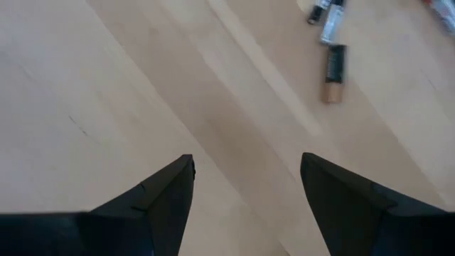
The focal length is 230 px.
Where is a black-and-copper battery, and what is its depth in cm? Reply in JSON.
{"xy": [334, 88], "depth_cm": 19.1}
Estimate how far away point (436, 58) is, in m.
0.202
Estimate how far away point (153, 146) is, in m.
0.204
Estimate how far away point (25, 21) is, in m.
0.196
